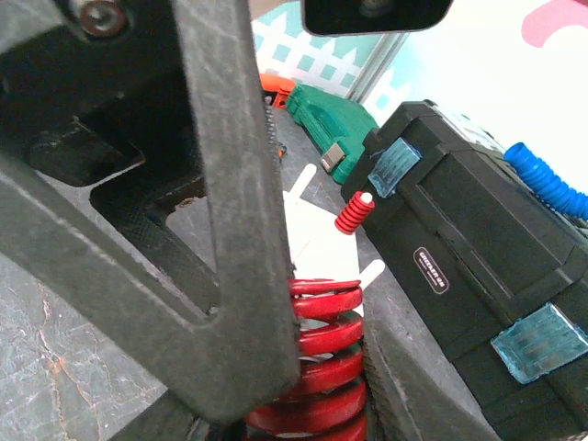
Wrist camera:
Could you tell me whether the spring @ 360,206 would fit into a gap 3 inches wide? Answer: Yes.
